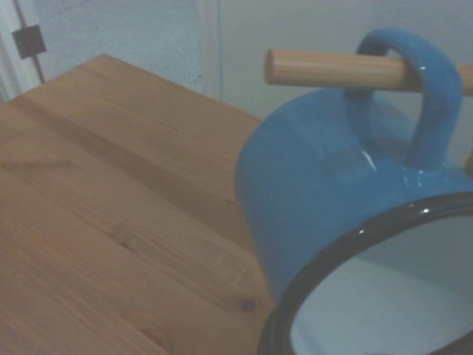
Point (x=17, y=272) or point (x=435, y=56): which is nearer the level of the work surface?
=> point (x=17, y=272)
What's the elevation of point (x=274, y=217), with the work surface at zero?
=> around 18.3 cm
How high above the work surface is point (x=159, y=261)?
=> around 0.0 cm
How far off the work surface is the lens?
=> around 29.2 cm
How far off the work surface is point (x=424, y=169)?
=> around 20.8 cm
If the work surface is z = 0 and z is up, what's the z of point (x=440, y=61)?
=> around 23.4 cm
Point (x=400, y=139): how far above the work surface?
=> around 20.7 cm
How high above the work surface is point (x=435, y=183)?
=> around 20.7 cm
